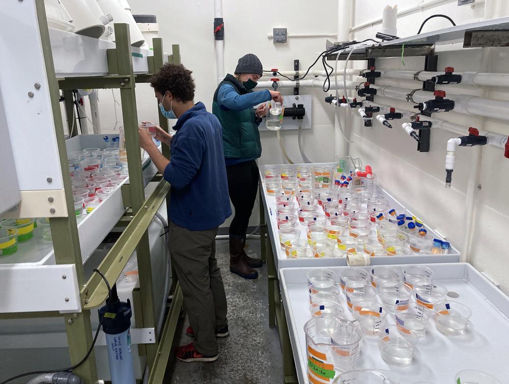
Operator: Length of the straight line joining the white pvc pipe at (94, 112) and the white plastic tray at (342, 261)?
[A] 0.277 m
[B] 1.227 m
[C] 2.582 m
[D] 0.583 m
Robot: [C] 2.582 m
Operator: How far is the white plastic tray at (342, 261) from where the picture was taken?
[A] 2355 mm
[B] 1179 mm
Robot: [A] 2355 mm
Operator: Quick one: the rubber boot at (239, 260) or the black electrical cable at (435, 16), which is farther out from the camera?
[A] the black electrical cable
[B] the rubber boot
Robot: [B] the rubber boot
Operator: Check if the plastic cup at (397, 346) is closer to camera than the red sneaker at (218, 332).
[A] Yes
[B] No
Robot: [A] Yes
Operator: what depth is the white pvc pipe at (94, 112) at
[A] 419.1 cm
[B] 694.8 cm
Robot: [A] 419.1 cm
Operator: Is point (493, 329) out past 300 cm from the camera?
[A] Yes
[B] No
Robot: [B] No
